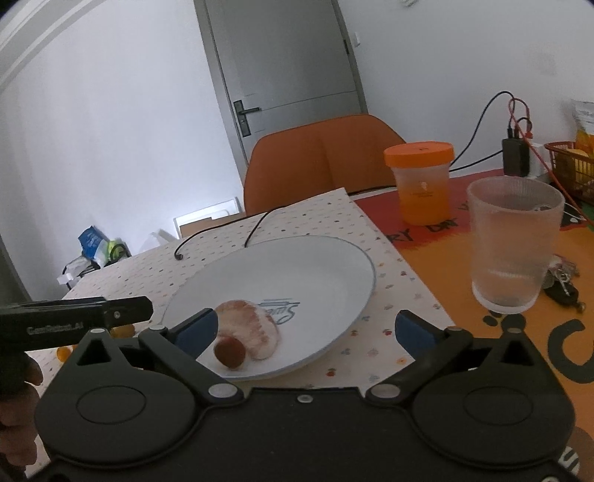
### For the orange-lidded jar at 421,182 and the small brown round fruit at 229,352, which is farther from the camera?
orange-lidded jar

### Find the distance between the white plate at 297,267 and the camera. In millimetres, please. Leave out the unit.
313

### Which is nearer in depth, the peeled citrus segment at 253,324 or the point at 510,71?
peeled citrus segment at 253,324

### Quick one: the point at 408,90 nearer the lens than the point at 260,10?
Yes

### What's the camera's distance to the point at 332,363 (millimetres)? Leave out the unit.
200

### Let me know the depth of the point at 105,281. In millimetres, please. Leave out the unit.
473

